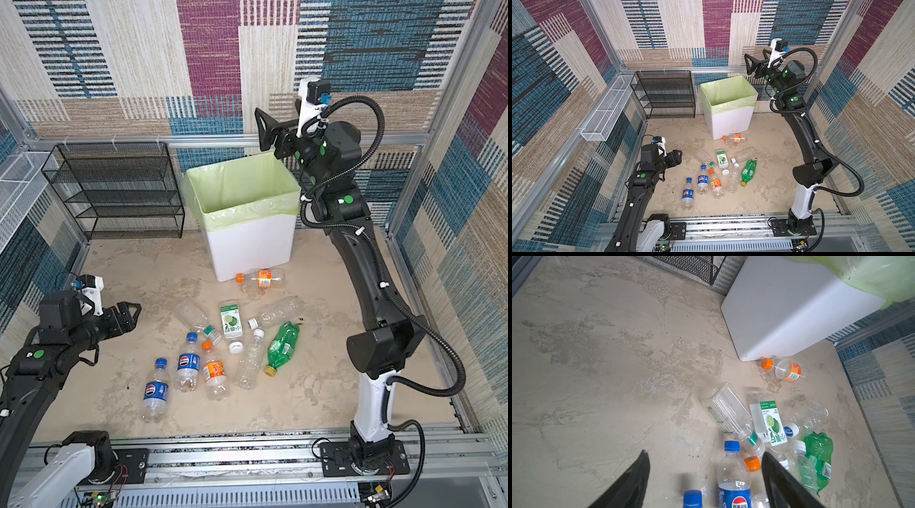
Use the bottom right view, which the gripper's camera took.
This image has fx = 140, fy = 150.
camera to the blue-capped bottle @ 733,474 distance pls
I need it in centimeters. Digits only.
24.7

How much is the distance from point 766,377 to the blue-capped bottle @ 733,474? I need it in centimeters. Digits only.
28.7

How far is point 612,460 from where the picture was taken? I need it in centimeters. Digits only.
22.7

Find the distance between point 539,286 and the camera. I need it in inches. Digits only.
10.8

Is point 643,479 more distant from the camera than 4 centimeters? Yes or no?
Yes.

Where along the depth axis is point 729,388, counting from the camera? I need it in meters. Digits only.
0.290

